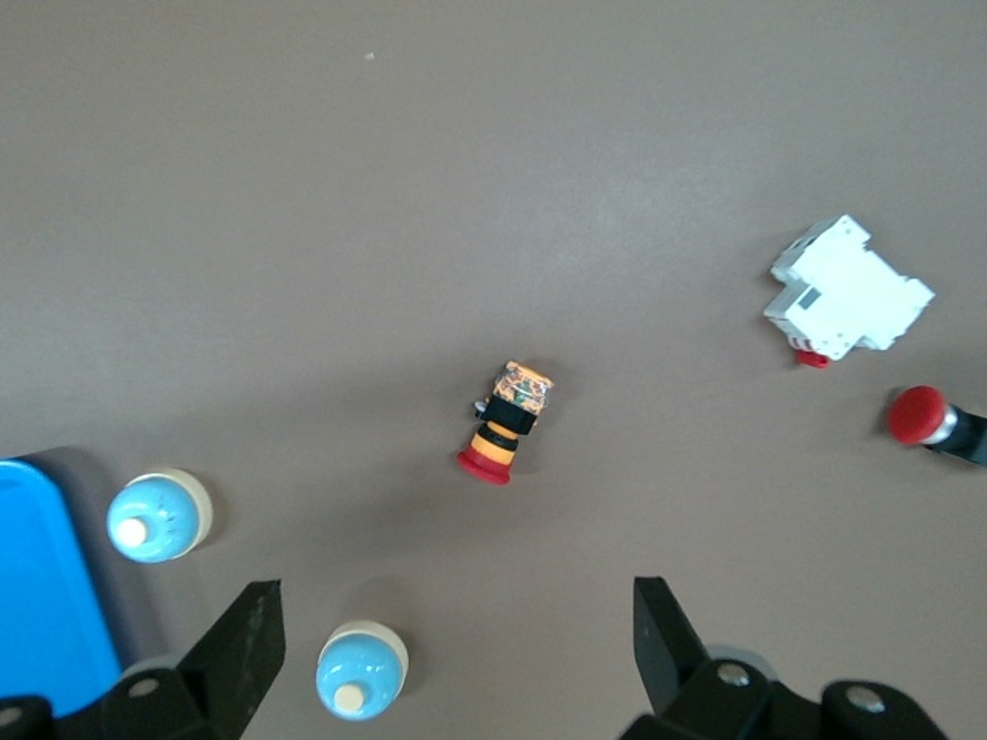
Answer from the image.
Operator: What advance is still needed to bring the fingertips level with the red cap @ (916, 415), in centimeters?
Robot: 20.0 centimeters or so.
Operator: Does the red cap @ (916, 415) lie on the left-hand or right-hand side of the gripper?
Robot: The red cap @ (916, 415)? right.
